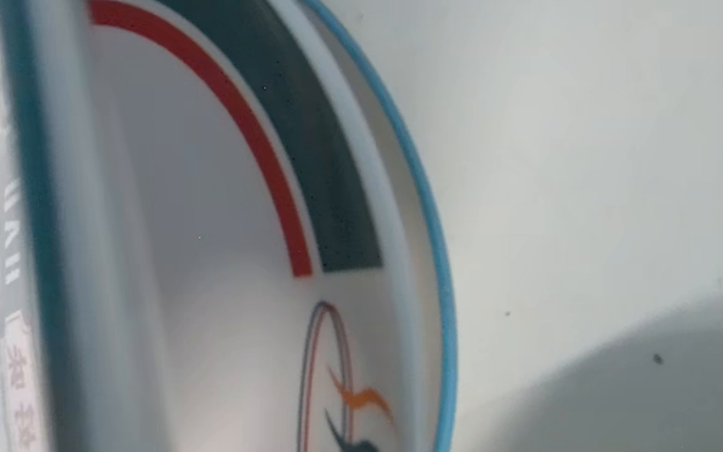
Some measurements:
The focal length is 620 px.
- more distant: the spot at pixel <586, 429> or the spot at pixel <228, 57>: spot at pixel <586, 429>
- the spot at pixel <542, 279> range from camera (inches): 7.2
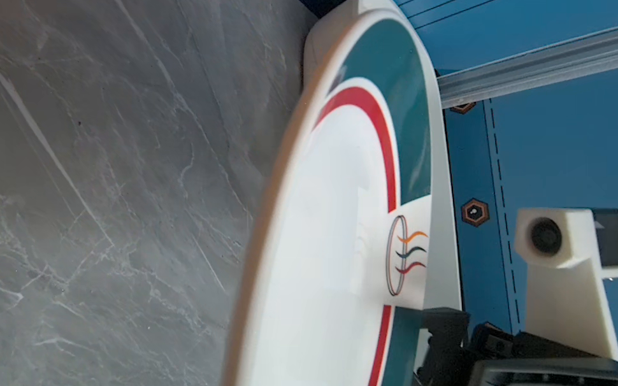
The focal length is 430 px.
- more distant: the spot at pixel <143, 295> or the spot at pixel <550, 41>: spot at pixel <550, 41>
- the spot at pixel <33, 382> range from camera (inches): 8.9
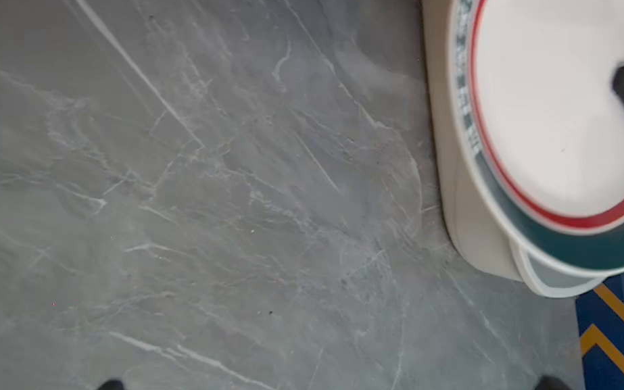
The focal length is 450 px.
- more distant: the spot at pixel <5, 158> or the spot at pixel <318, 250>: spot at pixel <318, 250>
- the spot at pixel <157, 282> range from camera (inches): 11.1
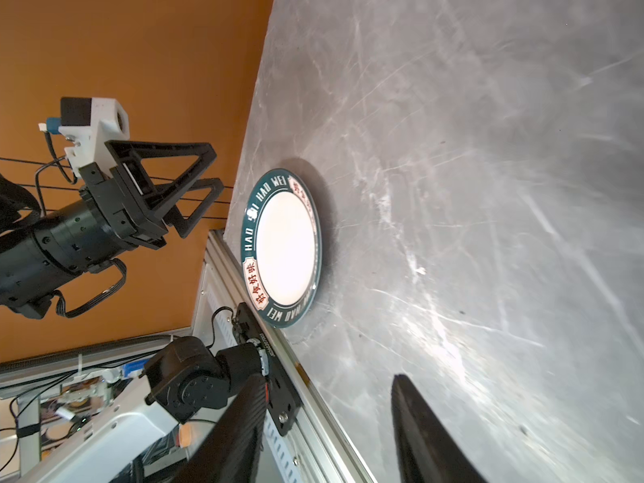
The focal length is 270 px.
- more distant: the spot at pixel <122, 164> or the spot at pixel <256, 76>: spot at pixel <256, 76>
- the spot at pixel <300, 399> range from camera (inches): 14.4
